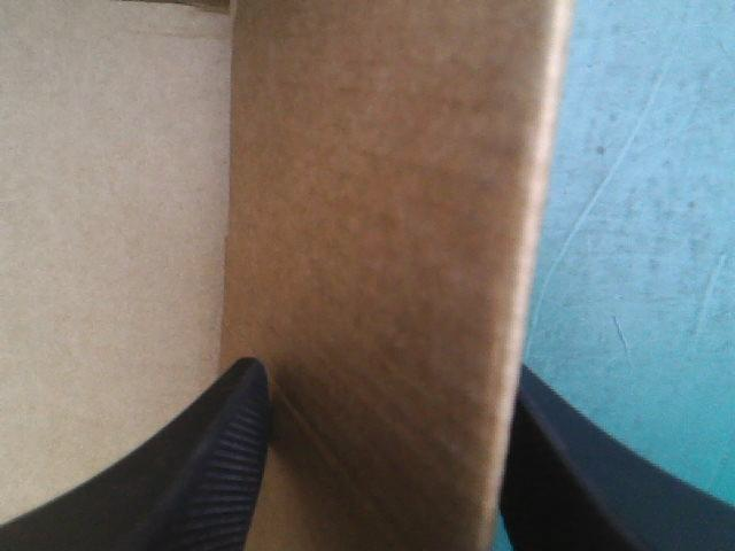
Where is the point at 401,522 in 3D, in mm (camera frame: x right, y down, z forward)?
(6, 44, 92)

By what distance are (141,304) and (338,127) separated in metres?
0.106

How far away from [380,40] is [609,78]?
3.85 inches

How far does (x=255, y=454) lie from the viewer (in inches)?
4.30

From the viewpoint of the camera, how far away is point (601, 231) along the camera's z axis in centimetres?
16.9

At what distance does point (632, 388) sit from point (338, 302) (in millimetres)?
117

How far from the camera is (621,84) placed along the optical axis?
16.1 centimetres

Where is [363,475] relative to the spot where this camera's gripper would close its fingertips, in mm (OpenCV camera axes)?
(-2, 8, -21)

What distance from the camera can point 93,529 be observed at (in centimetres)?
6.3

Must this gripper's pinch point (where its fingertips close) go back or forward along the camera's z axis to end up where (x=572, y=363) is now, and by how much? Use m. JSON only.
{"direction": "forward", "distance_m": 0.054}

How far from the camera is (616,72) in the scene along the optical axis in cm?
16.1

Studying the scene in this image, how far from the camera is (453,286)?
79 mm

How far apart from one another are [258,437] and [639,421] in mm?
127

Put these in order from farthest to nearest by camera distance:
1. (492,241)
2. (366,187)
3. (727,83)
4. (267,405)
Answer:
(727,83) → (267,405) → (366,187) → (492,241)

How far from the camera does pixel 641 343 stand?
174 millimetres

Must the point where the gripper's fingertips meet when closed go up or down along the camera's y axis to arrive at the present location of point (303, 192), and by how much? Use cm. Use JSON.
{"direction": "up", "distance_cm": 4.4}

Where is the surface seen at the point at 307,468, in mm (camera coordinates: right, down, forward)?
(-12, 47, 121)

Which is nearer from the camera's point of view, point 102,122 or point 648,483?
point 648,483

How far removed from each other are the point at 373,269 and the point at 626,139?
10.6cm

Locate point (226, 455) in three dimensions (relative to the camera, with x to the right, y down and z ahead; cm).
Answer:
(-2.2, 3.3, 9.2)

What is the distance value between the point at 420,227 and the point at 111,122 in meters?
0.124

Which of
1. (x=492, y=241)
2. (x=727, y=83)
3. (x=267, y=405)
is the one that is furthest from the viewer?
(x=727, y=83)

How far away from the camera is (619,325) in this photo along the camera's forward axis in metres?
0.174

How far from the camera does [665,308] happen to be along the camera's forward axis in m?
0.172

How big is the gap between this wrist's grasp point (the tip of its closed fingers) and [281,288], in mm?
32

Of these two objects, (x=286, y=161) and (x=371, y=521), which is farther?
(x=286, y=161)

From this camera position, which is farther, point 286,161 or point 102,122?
point 102,122
